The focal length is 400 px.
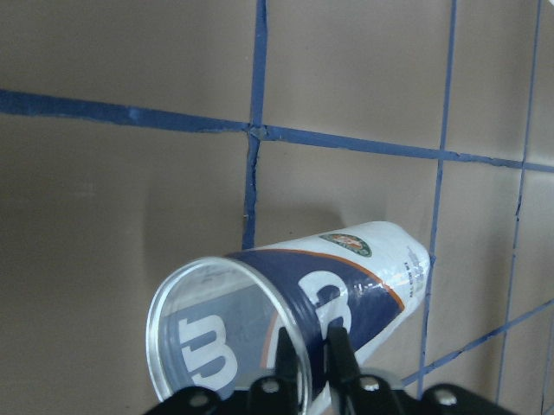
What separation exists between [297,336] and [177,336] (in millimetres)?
78

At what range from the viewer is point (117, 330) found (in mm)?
216

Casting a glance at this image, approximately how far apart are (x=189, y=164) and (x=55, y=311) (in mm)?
102

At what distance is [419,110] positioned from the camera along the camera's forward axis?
382 mm

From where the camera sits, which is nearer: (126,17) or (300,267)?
(300,267)

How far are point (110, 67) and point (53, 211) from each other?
0.249 ft

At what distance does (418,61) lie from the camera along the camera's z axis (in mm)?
373

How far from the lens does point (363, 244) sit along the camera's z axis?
230mm

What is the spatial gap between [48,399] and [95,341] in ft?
0.109

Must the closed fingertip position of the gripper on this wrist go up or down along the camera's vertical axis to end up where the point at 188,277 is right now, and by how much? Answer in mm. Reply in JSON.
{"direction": "up", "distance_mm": 26}

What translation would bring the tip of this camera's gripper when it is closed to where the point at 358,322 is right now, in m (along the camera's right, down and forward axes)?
(0.024, -0.005, 0.023)

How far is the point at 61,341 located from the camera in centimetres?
19.9

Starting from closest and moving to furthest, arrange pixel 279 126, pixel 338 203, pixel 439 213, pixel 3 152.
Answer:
pixel 3 152
pixel 279 126
pixel 338 203
pixel 439 213

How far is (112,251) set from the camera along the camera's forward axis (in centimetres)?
21.0

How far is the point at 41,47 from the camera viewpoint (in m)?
0.179

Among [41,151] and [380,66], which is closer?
[41,151]

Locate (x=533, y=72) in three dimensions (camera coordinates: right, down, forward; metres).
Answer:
(0.353, -0.188, 0.556)

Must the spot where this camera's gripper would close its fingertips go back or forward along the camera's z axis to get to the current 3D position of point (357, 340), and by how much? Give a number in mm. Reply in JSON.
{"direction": "forward", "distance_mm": 24}

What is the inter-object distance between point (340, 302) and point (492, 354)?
0.514m

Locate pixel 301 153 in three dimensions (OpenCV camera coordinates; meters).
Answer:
(0.015, -0.039, 0.289)

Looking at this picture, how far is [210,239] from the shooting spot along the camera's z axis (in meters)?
0.248

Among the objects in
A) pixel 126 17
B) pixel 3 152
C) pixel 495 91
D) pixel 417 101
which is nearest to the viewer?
pixel 3 152

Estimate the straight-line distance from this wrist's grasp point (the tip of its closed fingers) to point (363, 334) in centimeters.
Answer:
3.9

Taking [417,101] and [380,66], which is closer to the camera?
[380,66]

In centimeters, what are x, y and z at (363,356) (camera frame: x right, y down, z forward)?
(4.1, 7.4, 19.7)

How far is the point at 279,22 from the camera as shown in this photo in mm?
263

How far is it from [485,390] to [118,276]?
570mm
